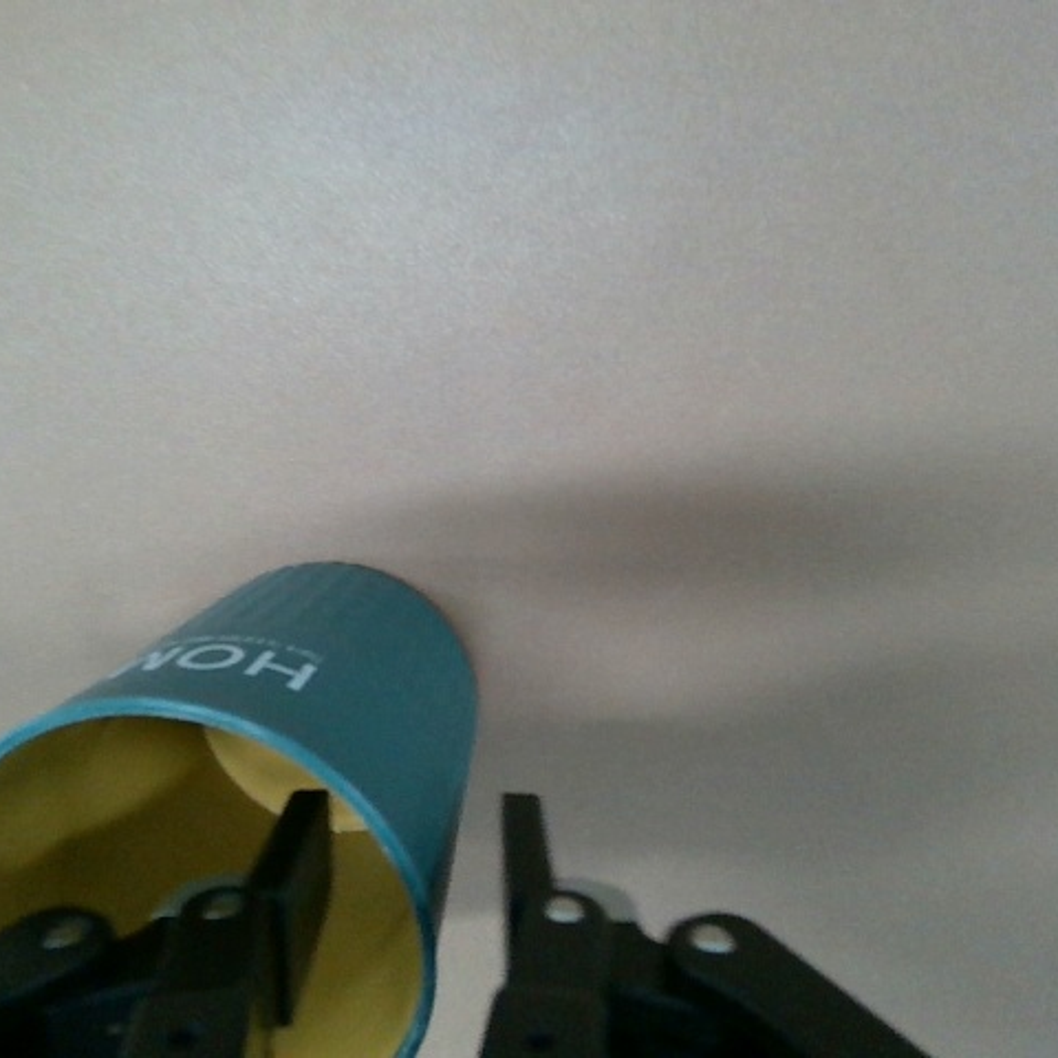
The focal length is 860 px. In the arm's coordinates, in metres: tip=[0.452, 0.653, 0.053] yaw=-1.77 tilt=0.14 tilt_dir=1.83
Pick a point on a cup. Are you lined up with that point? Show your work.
Cup: at (327, 686)
Where the gripper would land: (459, 722)
Offset right in the image ≈ -0.015 m
Offset up in the image ≈ 0.034 m
Image right, in the arm's axes = (cos(yaw), sin(yaw)) = (cos(-1.77), sin(-1.77)) = (-0.198, -0.980)
Image up, in the arm's axes = (-sin(yaw), cos(yaw)) = (0.980, -0.198)
Move = offset right · image right + offset up · image up = -0.015 · (-0.198, -0.980) + 0.034 · (0.980, -0.198) = (0.036, 0.008) m
Goal = tip + move = (0.452, 0.653) + (0.036, 0.008) = (0.488, 0.661) m
Distance to move = √(0.036² + 0.008²) = 0.037 m
Lined up (within 0.02 m)? 0.037 ≥ 0.02, so no
